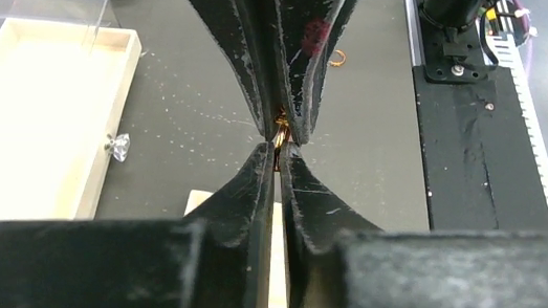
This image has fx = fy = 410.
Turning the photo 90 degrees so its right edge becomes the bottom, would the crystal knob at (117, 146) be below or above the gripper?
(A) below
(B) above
B
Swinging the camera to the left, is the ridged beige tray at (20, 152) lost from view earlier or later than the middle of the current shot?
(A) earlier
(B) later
B
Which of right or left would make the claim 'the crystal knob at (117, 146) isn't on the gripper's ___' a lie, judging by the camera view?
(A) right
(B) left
B
